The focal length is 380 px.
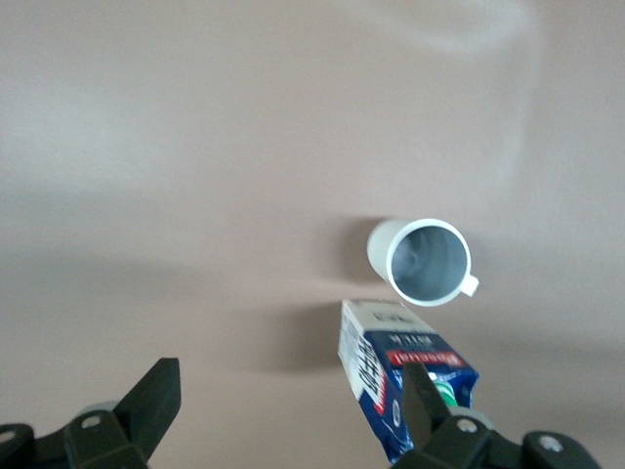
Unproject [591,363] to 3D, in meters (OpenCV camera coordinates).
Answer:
(0.365, 0.166, 0.497)

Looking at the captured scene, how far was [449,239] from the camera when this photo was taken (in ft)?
1.258

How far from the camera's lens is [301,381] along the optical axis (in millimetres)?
462

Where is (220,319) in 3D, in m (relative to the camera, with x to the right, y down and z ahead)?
(-0.112, 0.094, 0.443)

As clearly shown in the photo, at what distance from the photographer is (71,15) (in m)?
0.390

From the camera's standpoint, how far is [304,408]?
1.529 feet

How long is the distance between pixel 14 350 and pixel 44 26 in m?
0.353

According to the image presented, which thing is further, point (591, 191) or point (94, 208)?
point (591, 191)

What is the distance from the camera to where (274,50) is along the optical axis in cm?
41.3

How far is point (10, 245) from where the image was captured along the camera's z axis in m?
0.412

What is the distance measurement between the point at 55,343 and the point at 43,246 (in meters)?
0.112

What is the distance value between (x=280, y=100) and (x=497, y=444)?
391mm

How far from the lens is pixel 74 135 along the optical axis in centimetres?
40.4

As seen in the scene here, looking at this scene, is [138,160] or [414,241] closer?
[138,160]

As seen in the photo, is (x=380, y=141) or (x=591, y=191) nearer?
(x=380, y=141)

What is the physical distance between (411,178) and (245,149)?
194 mm

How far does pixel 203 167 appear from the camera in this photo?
0.421 metres

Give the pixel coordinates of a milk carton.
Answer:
(395, 376)
